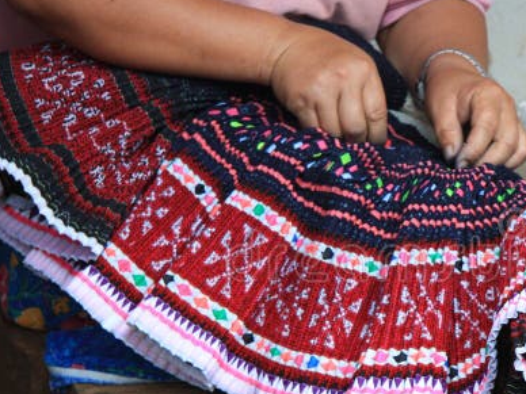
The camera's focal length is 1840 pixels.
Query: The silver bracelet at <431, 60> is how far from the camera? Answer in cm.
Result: 178.3 cm.
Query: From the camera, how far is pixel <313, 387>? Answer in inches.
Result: 57.9 in.
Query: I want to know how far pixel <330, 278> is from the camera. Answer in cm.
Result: 148.6 cm.
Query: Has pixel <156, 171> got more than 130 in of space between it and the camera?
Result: No.
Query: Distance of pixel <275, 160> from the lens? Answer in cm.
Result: 149.7 cm.
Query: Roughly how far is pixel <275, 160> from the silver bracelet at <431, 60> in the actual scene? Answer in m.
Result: 0.332 m.
